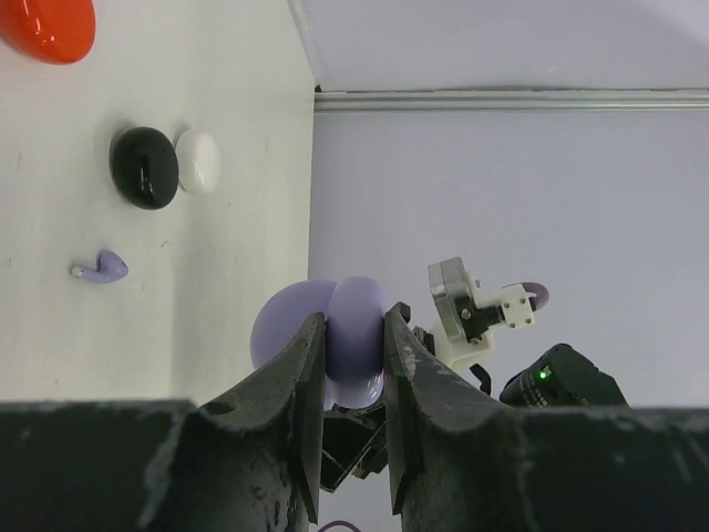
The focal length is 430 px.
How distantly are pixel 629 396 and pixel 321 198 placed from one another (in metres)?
0.696

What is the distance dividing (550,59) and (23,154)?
806 millimetres

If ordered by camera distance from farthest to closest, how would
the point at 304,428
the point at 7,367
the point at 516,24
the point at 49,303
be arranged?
the point at 516,24, the point at 49,303, the point at 7,367, the point at 304,428

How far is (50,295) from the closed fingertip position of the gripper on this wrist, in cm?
15.2

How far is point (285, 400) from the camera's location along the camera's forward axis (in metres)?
0.077

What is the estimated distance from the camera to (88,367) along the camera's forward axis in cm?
22.6

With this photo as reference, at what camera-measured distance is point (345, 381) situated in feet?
0.454

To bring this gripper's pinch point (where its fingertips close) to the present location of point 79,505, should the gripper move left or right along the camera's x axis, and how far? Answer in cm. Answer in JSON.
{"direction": "left", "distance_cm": 1.7}

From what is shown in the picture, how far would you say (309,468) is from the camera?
0.319ft

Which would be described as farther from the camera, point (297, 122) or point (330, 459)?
point (297, 122)

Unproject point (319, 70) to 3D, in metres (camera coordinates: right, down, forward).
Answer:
(-0.079, -0.365, 0.807)

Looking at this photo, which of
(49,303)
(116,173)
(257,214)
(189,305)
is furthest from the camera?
(257,214)

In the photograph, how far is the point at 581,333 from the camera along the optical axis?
81.5 centimetres

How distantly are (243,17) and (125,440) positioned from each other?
50.3cm

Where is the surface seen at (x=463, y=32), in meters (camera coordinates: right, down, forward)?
(0.163, -0.372, 0.686)

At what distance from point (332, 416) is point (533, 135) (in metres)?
0.770

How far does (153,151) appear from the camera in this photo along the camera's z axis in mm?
251

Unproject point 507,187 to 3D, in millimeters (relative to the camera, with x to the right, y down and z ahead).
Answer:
(288, -152, 849)

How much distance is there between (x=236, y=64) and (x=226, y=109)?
0.056 m

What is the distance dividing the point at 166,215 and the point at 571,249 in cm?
75.6

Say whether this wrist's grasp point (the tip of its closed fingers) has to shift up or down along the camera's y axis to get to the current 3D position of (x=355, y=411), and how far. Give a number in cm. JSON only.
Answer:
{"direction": "down", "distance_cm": 7.0}

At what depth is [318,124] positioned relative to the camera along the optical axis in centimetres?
89.0

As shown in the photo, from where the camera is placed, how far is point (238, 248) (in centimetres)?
44.4

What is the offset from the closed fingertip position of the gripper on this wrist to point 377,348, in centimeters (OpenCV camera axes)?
(0.7, 0.7, -1.1)

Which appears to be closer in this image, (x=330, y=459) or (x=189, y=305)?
(x=330, y=459)

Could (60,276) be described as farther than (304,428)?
Yes

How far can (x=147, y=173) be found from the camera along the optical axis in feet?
0.810
